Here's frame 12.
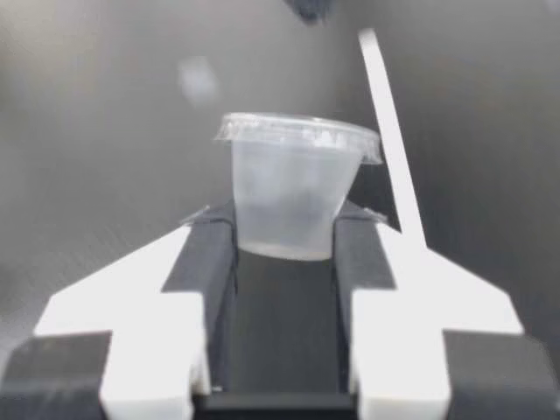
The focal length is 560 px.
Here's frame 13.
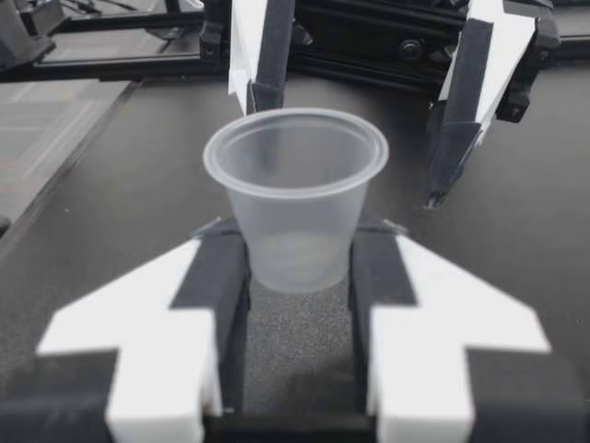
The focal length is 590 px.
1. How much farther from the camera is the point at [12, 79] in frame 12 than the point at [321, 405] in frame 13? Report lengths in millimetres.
102 mm
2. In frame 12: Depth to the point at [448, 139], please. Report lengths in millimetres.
260 mm
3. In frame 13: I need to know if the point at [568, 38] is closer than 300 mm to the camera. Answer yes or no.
No
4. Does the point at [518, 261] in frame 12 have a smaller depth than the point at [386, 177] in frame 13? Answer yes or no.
Yes
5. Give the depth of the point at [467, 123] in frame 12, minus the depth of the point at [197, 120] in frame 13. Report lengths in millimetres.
-317 mm
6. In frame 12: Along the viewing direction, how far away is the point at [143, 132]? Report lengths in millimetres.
322 mm
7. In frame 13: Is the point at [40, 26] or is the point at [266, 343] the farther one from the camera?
The point at [40, 26]
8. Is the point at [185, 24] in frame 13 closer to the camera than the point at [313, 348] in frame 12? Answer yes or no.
No
